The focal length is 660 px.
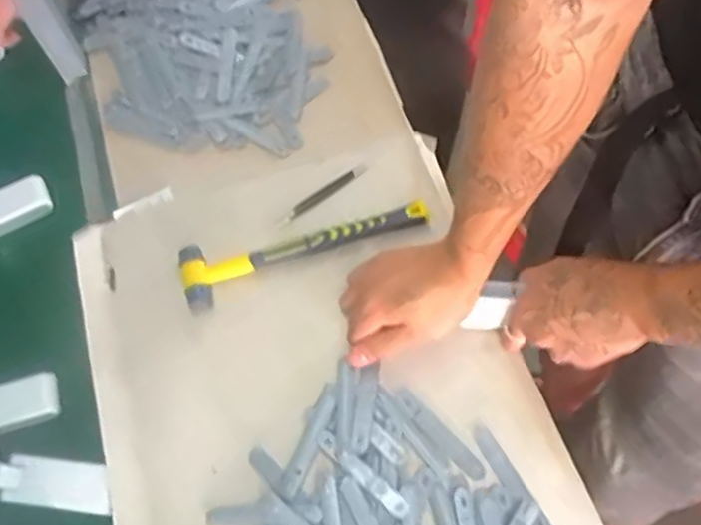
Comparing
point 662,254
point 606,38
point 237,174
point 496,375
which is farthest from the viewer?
point 237,174

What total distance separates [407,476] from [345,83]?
41.9cm

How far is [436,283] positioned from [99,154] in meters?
0.437

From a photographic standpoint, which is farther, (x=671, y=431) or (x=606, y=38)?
(x=671, y=431)

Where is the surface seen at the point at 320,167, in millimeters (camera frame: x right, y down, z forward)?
(-32, -100, 693)

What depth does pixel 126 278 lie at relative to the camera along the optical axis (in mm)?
653

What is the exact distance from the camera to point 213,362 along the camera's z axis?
1.998 feet

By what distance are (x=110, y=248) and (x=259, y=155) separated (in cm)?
18.3

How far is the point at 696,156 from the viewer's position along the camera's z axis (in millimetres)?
494

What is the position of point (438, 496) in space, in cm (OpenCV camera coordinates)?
(7.3, 19.5, 55.3)

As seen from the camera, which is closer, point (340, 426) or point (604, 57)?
point (604, 57)

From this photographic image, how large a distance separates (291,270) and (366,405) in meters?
0.149

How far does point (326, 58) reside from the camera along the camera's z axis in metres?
0.748

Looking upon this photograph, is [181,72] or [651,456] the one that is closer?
[651,456]

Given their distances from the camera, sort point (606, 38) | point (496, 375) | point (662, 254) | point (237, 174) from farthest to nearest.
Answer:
point (237, 174)
point (496, 375)
point (662, 254)
point (606, 38)

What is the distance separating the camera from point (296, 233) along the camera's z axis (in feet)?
2.193

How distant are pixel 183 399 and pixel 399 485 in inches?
8.10

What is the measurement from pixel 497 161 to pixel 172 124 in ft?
1.321

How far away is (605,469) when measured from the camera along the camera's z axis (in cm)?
73.1

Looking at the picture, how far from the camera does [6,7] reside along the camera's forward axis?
2.356 ft

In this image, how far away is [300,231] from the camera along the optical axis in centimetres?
67.0

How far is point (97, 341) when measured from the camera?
61.6cm

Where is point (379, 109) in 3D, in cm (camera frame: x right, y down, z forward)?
(3.1, -16.7, 71.5)
